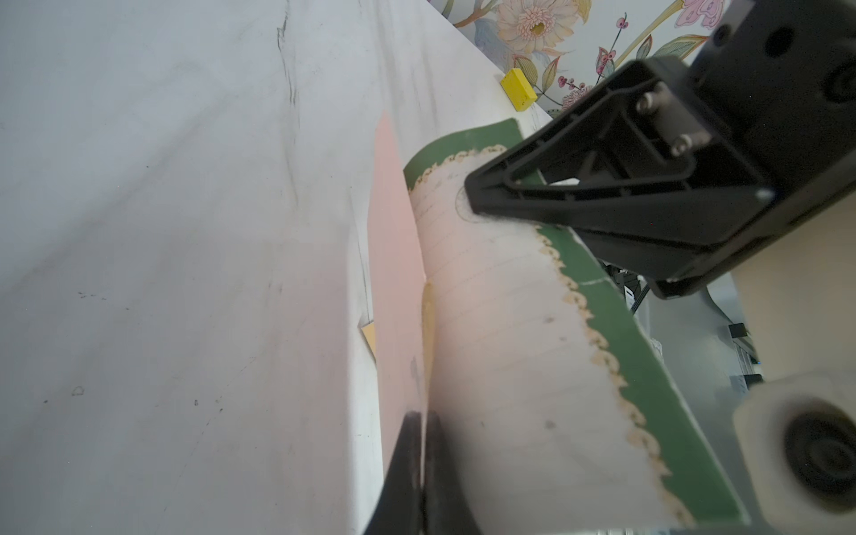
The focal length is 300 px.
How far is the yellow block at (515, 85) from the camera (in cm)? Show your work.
Real size ≈ 6.4 cm
Endpoints: (508, 73), (528, 106)
Size in the image = √((528 - 508)² + (106 - 73)²) = 39 px
Depth = focal length · real size / size in the image = 300 · 6.4 / 39 = 49.2 cm
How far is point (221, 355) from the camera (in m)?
0.193
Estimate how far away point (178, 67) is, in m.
0.247
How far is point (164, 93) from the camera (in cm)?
23.4
